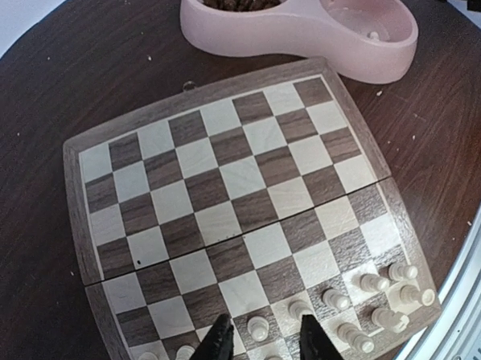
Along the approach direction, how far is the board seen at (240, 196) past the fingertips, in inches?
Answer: 5.1 in
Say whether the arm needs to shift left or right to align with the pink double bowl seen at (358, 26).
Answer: right
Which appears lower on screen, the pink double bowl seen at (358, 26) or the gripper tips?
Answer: the gripper tips
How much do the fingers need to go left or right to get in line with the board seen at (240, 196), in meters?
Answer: left: 0.022 m
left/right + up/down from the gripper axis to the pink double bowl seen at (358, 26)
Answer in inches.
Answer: right: 4.7 in and up: 6.2 in
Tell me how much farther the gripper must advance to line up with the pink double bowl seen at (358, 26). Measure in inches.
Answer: 11.8 in
